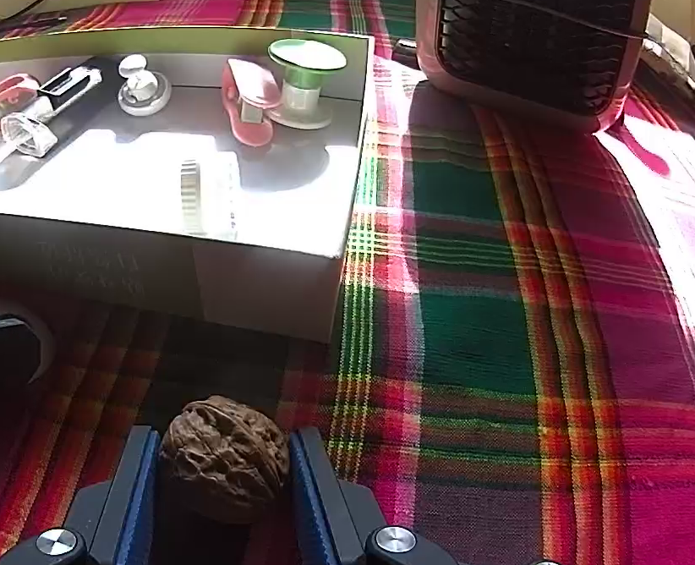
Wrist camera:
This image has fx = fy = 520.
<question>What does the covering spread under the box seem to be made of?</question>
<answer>Woven fabric</answer>
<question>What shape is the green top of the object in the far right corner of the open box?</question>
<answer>Round</answer>
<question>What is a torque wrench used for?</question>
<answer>It is used to tighten bolts or nuts to a specific torque.</answer>
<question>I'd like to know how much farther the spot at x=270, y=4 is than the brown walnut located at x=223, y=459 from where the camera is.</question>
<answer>26.2 cm</answer>
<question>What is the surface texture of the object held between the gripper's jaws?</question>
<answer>Wrinkled and ridged</answer>
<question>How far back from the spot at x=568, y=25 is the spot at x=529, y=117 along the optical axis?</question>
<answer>4.4 cm</answer>
